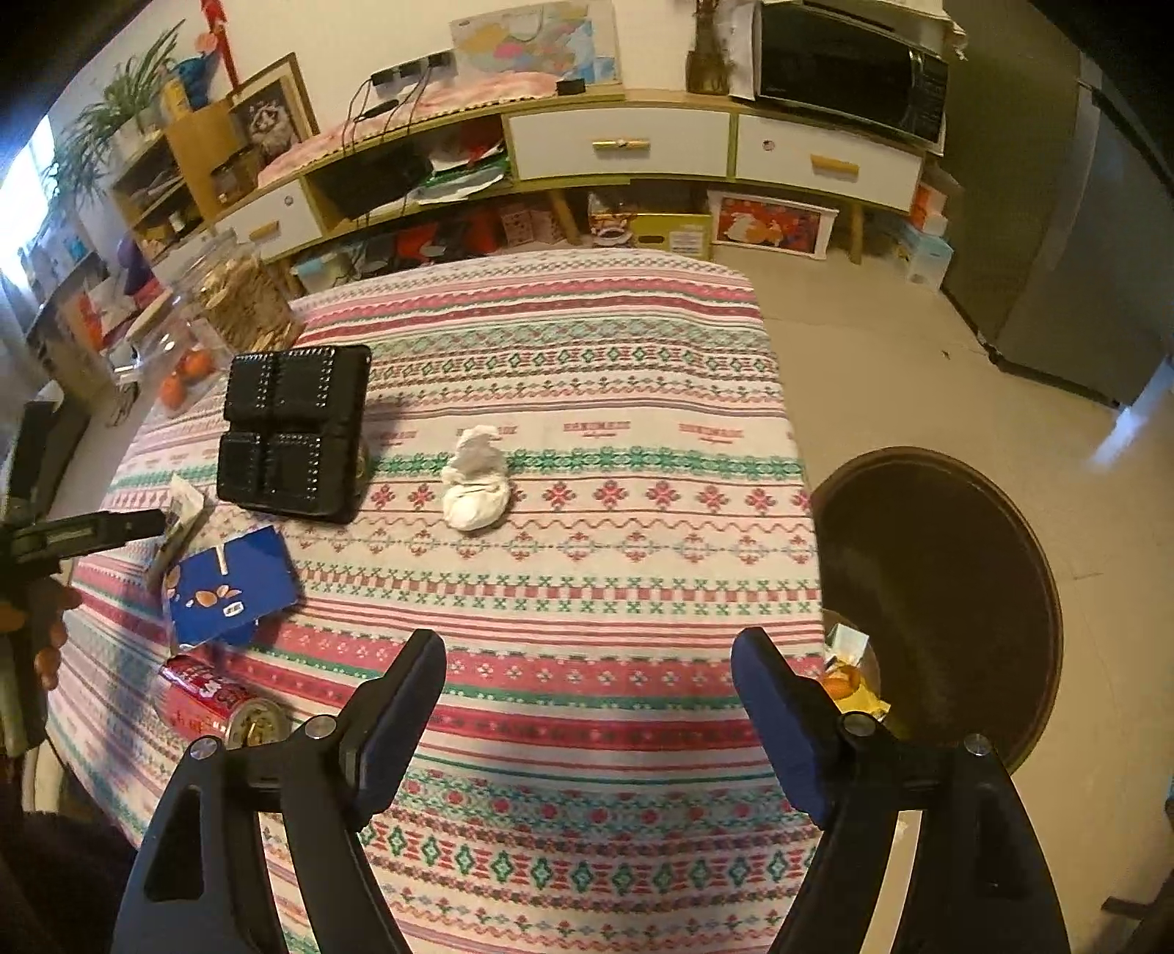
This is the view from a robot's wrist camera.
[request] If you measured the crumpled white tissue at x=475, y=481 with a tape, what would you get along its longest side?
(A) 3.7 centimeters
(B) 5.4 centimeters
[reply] (B)
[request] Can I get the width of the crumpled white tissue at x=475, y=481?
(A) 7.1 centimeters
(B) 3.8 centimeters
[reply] (B)
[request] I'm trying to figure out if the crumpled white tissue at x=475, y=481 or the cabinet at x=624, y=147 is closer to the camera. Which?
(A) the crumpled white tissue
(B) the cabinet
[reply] (A)
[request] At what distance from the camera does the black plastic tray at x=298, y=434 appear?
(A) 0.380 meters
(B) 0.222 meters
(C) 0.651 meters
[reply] (B)
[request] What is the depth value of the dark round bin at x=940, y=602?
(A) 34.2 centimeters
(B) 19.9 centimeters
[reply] (A)
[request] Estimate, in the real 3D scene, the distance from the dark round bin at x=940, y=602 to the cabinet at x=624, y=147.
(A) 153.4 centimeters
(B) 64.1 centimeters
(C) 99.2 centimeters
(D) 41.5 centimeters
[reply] (C)
